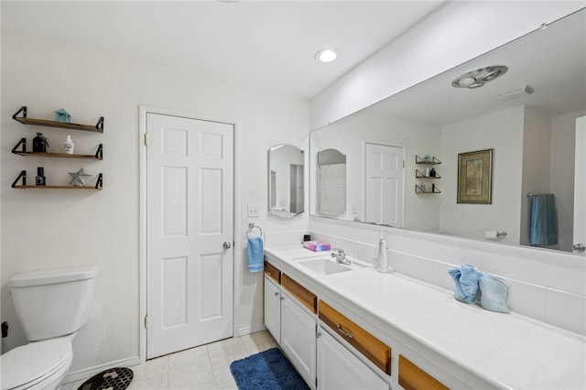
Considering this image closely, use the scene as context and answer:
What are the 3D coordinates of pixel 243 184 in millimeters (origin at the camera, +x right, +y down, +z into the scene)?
(-484, -102, 2354)

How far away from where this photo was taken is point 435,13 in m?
1.39

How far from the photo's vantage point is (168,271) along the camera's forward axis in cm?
207

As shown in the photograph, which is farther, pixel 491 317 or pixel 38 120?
pixel 38 120

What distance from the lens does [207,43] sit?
1724 millimetres

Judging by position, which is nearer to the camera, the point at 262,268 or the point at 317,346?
the point at 317,346

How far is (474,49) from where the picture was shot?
123 centimetres

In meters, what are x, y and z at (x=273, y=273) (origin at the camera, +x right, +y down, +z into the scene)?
(-0.18, 0.71, 2.20)

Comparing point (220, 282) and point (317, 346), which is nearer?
point (317, 346)

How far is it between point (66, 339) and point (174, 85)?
1.97 metres

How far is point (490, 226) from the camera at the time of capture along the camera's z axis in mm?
1213

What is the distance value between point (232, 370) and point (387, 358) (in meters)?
1.38

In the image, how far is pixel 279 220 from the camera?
2523 millimetres

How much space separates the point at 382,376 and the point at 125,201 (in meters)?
2.04

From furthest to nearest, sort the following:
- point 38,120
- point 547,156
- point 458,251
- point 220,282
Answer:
point 220,282, point 38,120, point 458,251, point 547,156

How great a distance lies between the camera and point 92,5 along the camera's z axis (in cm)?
140

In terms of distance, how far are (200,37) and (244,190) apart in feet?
4.13

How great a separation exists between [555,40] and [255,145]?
2.03m

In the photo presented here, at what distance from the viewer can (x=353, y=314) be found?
1.22 metres

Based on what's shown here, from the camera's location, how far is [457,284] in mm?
1210

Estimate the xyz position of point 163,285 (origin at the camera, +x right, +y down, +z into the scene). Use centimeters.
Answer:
(-109, 76, 205)

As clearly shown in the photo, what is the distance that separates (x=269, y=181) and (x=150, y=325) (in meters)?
1.60

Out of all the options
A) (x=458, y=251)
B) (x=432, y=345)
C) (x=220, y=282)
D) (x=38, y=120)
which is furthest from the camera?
(x=220, y=282)
